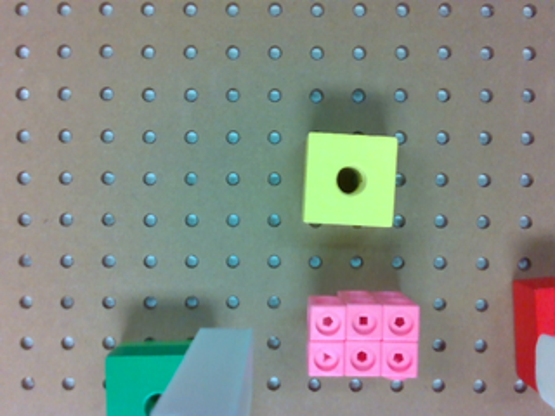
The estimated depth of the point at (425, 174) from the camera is 32 centimeters.
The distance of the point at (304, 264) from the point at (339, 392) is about 8 centimeters.
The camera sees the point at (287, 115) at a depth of 32 centimeters.
